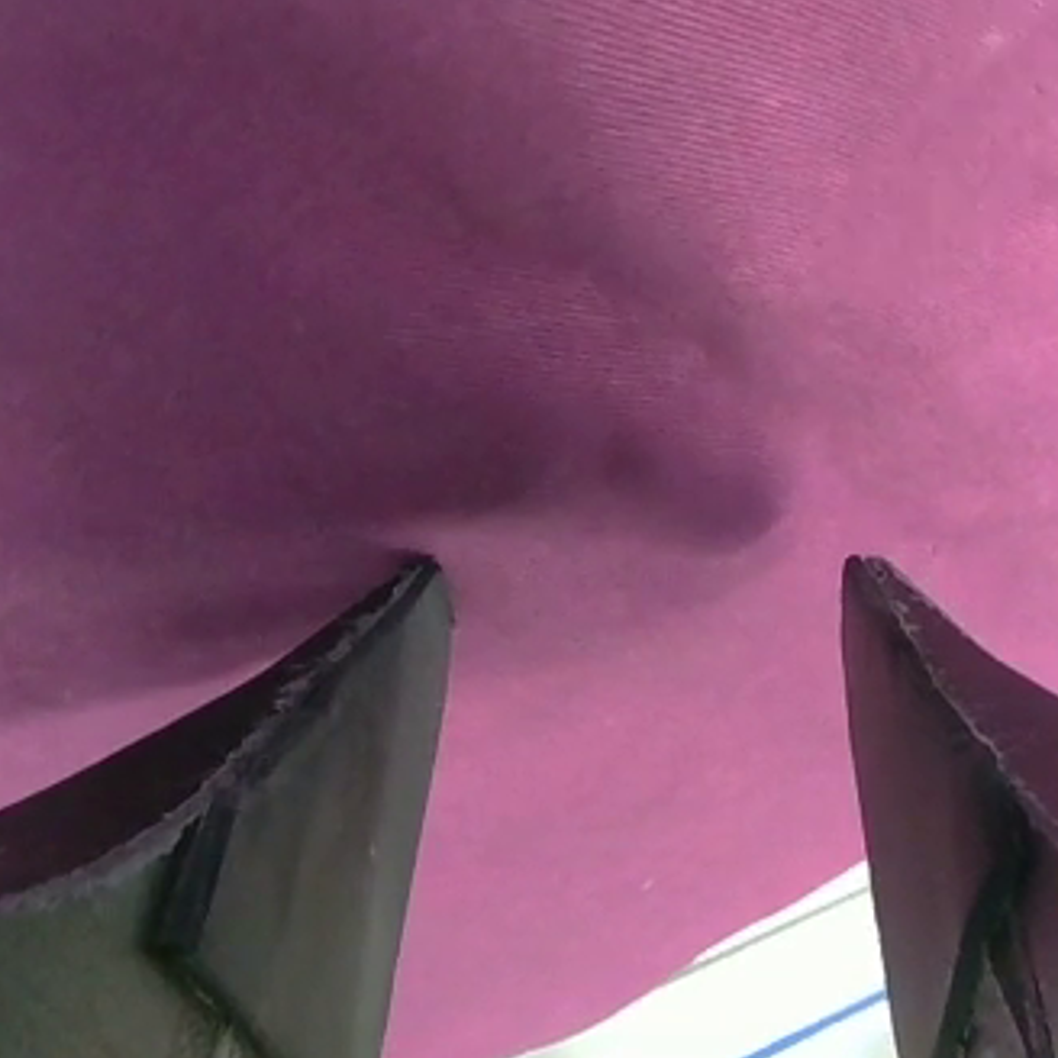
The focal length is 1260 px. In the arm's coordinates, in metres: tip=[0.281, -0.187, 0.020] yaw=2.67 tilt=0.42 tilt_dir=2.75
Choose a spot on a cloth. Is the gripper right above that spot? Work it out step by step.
Cloth: at (640, 101)
Going straight down, the gripper lands at: (621, 522)
Error right in the picture ≈ 0.003 m
Error up in the picture ≈ 0.060 m
Picture right, in the arm's axes = (cos(yaw), sin(yaw)) = (cos(2.67), sin(2.67)) = (-0.891, 0.454)
Picture up, in the arm's axes = (-sin(yaw), cos(yaw)) = (-0.454, -0.891)
Move = error right * picture right + error up * picture up = 0.003 * (-0.891, 0.454) + 0.060 * (-0.454, -0.891) = (-0.030, -0.052) m
Target = tip + move = (0.281, -0.187) + (-0.030, -0.052) = (0.251, -0.239) m
Length of the move = sqrt((-0.030)^2 + (-0.052)^2) = 0.060 m
Lined up (within 0.02 m)? 0.060 >= 0.02, so no
